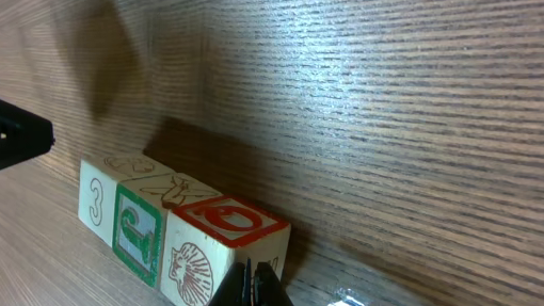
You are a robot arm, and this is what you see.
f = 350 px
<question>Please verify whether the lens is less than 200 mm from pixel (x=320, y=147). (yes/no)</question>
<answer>yes</answer>
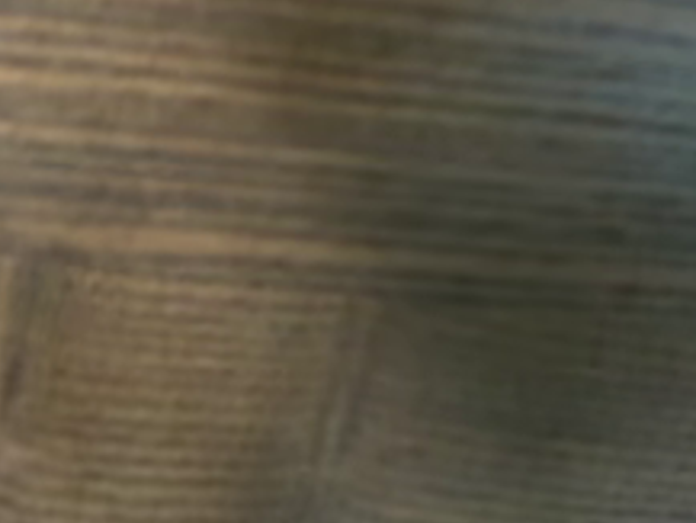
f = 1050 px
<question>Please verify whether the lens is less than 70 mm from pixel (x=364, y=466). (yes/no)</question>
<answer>no</answer>
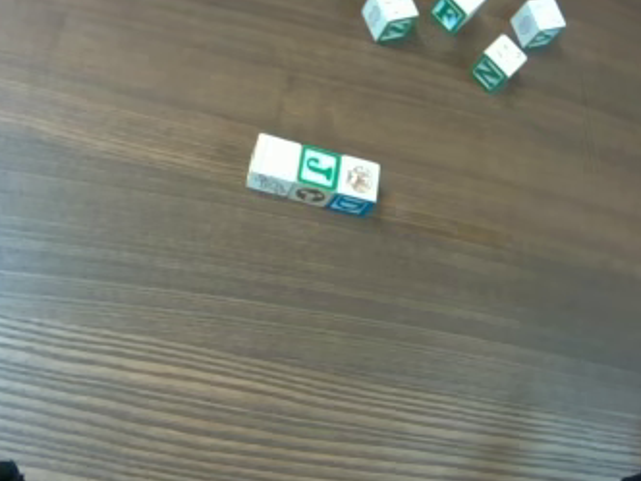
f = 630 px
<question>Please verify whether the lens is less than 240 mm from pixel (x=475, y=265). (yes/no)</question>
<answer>no</answer>
